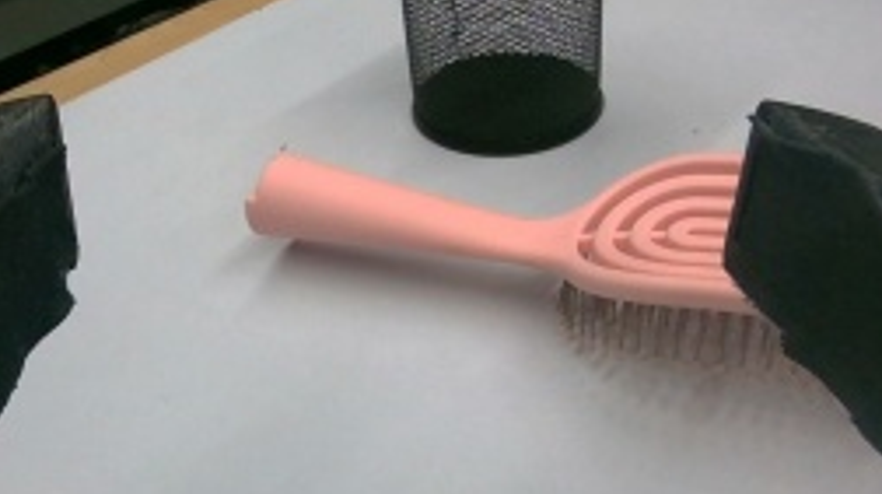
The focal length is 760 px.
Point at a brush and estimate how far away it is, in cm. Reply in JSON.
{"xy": [652, 303], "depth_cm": 20.4}
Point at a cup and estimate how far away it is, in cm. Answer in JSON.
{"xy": [477, 78], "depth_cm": 30.4}
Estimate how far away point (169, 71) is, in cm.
43.7
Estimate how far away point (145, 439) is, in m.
0.217
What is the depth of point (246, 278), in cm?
27.2
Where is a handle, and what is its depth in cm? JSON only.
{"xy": [323, 204], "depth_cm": 25.5}
